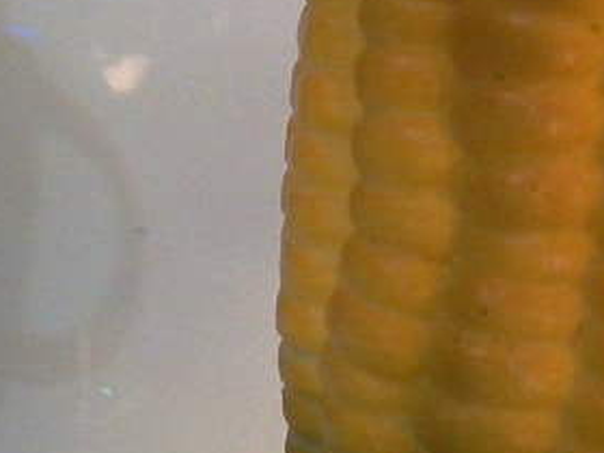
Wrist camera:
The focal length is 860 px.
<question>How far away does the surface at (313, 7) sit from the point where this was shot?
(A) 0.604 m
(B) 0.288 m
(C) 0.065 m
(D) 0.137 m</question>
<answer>(C)</answer>
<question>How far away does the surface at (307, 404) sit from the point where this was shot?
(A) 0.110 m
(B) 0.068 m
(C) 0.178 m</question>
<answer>(B)</answer>
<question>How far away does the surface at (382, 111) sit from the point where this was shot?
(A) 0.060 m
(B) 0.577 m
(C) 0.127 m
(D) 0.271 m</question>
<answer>(A)</answer>
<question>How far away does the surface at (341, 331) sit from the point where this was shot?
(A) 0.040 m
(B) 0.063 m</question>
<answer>(B)</answer>
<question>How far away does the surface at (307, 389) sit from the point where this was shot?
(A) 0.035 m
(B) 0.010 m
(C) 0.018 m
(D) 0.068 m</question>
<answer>(D)</answer>
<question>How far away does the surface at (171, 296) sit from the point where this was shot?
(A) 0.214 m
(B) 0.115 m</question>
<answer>(A)</answer>
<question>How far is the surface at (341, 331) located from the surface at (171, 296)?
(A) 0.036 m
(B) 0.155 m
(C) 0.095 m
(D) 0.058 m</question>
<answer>(B)</answer>
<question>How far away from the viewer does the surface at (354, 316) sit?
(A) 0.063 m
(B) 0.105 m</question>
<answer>(A)</answer>
